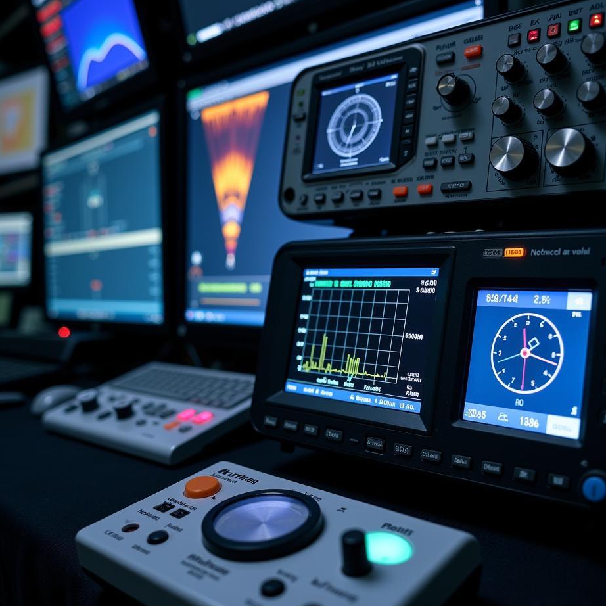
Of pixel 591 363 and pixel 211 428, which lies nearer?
pixel 591 363

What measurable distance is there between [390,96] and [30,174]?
85.1 inches

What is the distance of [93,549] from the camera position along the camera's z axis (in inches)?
16.0

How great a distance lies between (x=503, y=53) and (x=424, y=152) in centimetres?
11

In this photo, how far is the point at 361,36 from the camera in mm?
808

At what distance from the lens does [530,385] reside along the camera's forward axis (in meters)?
0.45

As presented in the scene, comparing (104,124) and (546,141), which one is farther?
(104,124)

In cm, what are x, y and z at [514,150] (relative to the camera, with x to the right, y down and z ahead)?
(18, -13, 49)

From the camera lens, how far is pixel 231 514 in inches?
16.9

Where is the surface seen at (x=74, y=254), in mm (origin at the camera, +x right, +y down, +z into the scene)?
(-592, -127, 1444)

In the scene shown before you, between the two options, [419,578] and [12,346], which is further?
[12,346]

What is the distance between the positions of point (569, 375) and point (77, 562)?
1.40ft

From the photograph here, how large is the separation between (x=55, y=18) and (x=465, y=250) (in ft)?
5.29

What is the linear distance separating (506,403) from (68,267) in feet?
4.25

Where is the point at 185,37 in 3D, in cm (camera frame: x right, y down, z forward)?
(-25, -57, 122)

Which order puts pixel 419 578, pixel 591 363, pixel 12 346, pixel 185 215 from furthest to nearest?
pixel 12 346
pixel 185 215
pixel 591 363
pixel 419 578

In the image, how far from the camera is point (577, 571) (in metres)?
0.40

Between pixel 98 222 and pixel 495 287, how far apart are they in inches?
43.0

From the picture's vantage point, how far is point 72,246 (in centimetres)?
145

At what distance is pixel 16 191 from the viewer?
2.36 m

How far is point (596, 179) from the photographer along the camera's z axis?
0.46m

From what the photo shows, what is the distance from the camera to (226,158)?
1.01m

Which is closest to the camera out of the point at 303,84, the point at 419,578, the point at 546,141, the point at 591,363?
the point at 419,578
